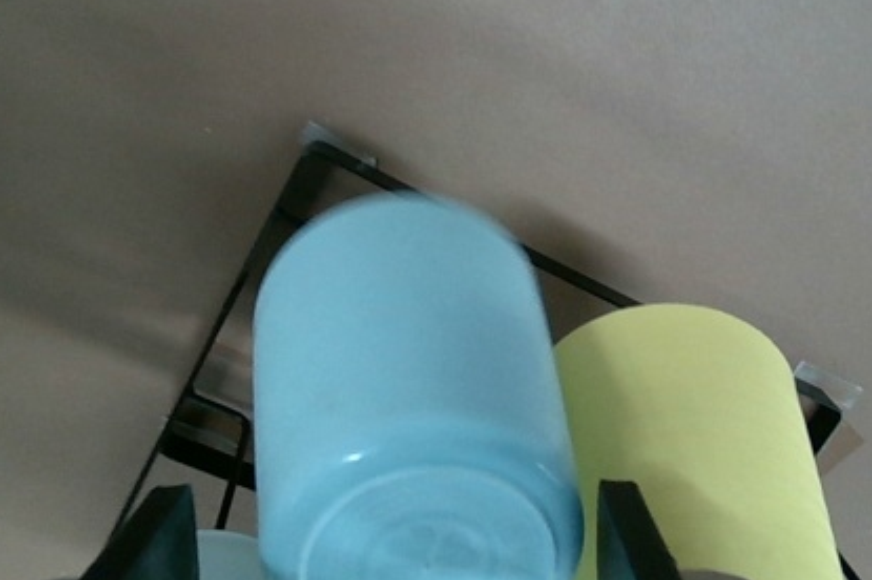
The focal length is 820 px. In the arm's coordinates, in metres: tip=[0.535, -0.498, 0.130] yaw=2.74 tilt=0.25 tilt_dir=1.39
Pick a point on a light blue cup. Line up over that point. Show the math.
Light blue cup: at (412, 446)
Going straight down, the gripper lands at: (398, 510)
Offset right in the image: about 0.004 m
Offset up in the image: about 0.024 m
Image right, in the arm's axes = (cos(yaw), sin(yaw)) = (cos(2.74), sin(2.74)) = (-0.920, 0.391)
Image up, in the arm's axes = (-sin(yaw), cos(yaw)) = (-0.391, -0.920)
Move = offset right * image right + offset up * image up = 0.004 * (-0.920, 0.391) + 0.024 * (-0.391, -0.920) = (-0.013, -0.021) m
Goal = tip + move = (0.535, -0.498) + (-0.013, -0.021) = (0.522, -0.519) m
Length of the move = sqrt((-0.013)^2 + (-0.021)^2) = 0.025 m
Lined up to begin with (within 0.02 m)? 0.025 >= 0.02, so no
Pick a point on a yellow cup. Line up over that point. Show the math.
Yellow cup: at (696, 446)
Going straight down, the gripper lands at: (398, 510)
Offset right in the image: about 0.065 m
Offset up in the image: about 0.004 m
Image right, in the arm's axes = (cos(yaw), sin(yaw)) = (cos(2.74), sin(2.74)) = (-0.920, 0.391)
Image up, in the arm's axes = (-sin(yaw), cos(yaw)) = (-0.391, -0.920)
Move = offset right * image right + offset up * image up = 0.065 * (-0.920, 0.391) + 0.004 * (-0.391, -0.920) = (-0.061, 0.022) m
Goal = tip + move = (0.535, -0.498) + (-0.061, 0.022) = (0.474, -0.476) m
Length of the move = sqrt((-0.061)^2 + 0.022^2) = 0.065 m
Lined up to begin with (within 0.02 m)? 0.065 >= 0.02, so no
